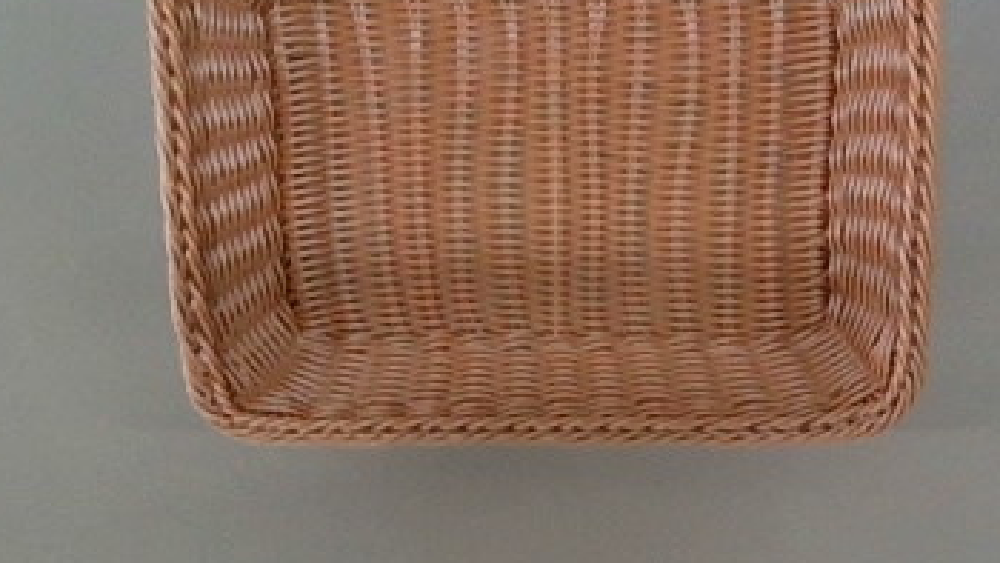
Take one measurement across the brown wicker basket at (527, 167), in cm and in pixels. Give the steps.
True size ≈ 33.7 cm
Edge pixels: (164, 171), (932, 171)
Size in pixels = 932 - 164 = 768 px
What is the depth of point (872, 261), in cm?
52.1
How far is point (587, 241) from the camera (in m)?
0.551
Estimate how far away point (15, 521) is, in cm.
57.6
